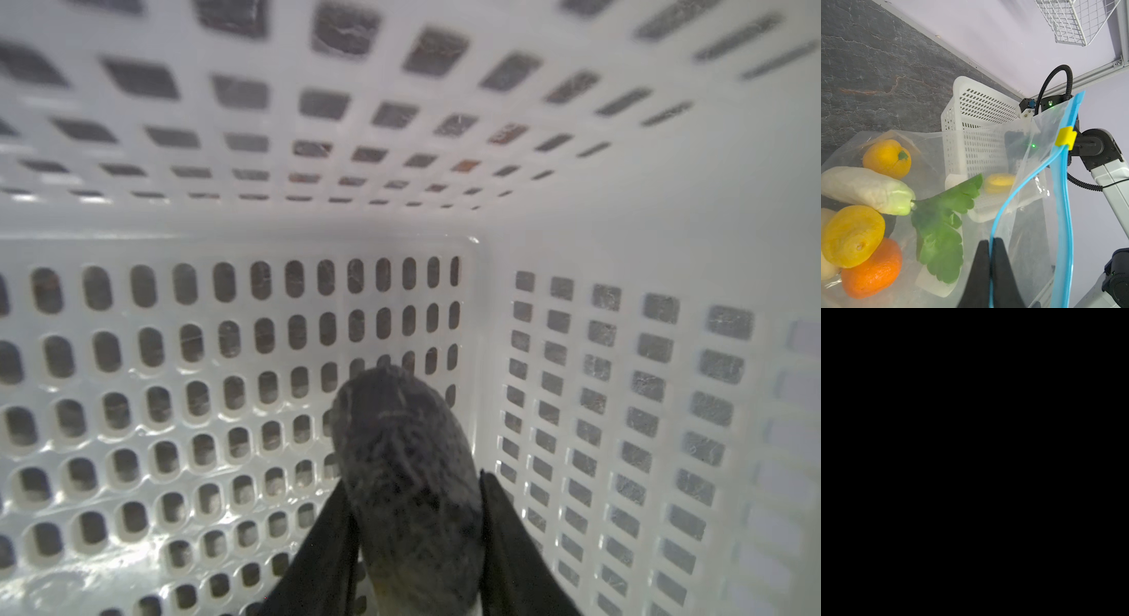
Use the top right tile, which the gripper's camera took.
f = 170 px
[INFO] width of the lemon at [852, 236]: 5.2 centimetres
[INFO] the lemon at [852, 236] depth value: 16.2 centimetres
